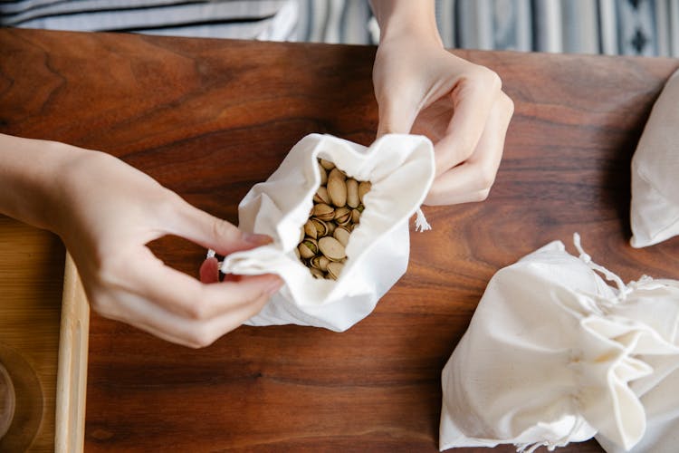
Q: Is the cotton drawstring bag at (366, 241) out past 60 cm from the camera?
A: No
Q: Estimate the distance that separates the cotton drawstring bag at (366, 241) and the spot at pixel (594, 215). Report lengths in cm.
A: 23.3
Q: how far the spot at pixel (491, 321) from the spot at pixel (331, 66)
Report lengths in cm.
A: 20.2
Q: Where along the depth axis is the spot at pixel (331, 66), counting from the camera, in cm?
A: 61.3
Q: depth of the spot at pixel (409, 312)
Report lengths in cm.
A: 59.4
